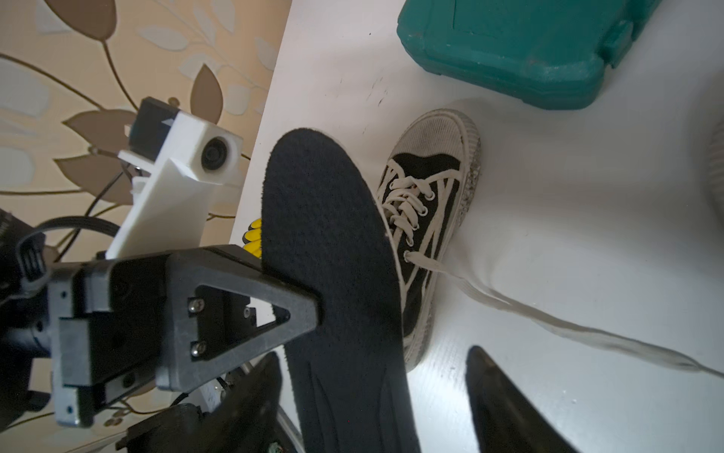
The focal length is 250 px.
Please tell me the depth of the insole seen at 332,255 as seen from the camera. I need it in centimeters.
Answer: Looks like 13.3 cm.
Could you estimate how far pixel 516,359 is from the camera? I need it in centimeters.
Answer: Roughly 20.8 cm from the viewpoint.
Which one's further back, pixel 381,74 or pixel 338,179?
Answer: pixel 381,74
